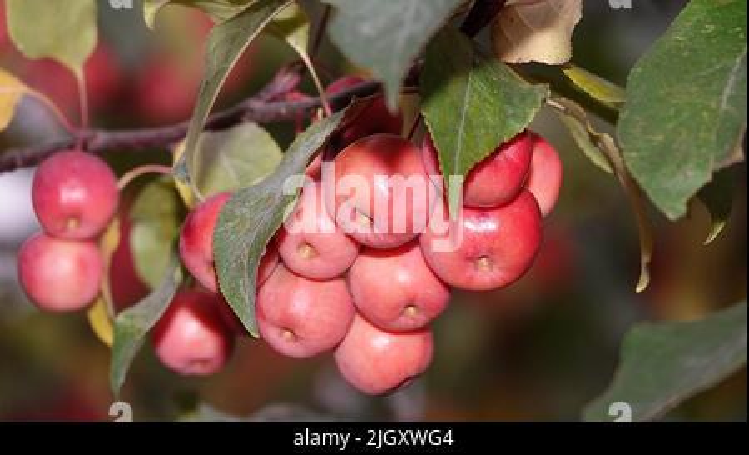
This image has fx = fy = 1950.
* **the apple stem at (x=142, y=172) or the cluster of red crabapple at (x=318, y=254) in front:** The cluster of red crabapple
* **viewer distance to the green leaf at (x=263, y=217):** 47.3 cm
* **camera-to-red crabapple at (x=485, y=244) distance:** 48.8 cm
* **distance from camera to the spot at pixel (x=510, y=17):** 50.1 cm
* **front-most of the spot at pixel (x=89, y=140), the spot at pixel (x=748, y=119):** The spot at pixel (x=748, y=119)
